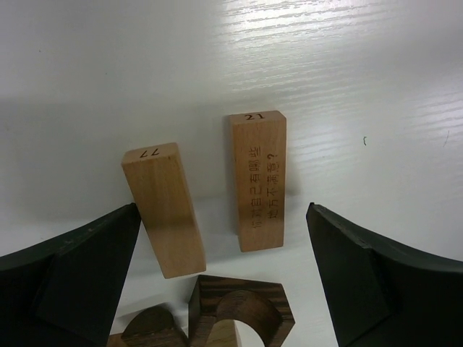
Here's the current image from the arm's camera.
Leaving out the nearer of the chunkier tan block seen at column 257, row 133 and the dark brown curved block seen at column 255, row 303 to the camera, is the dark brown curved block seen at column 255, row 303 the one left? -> yes
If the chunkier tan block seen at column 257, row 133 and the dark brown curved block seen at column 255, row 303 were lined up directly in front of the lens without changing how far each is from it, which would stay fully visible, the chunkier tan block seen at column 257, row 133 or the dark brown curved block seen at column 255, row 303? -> the chunkier tan block
